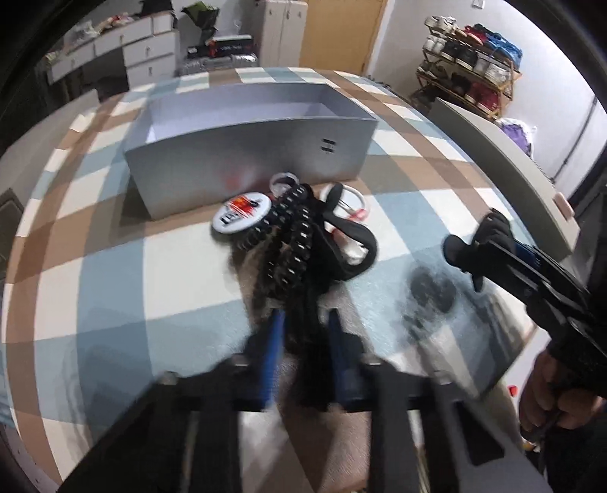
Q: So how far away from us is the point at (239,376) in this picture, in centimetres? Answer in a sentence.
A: Measured from the camera, the point at (239,376) is 7.3 cm away.
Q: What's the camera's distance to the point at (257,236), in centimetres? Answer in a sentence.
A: The camera is separated from the point at (257,236) by 12.0 cm.
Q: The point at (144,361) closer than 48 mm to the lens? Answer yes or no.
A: no
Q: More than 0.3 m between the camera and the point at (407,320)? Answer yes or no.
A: no
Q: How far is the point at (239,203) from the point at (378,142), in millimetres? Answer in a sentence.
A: The distance of the point at (239,203) from the point at (378,142) is about 200 mm.
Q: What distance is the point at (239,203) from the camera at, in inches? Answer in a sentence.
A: The point at (239,203) has a depth from the camera of 6.2 in.
